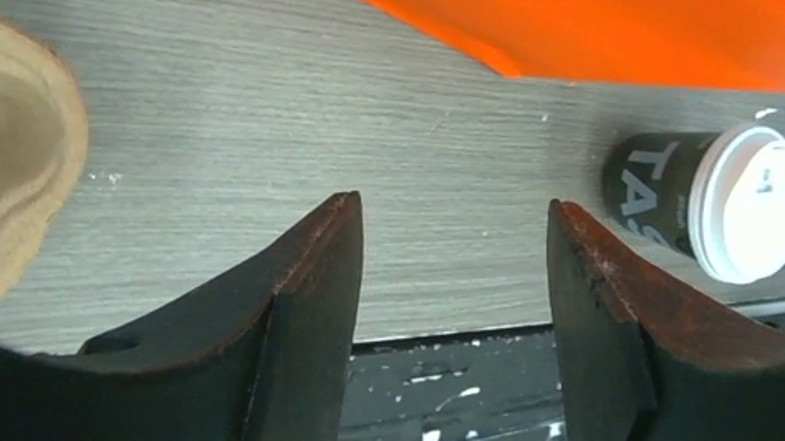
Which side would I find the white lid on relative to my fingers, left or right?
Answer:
From what I can see, right.
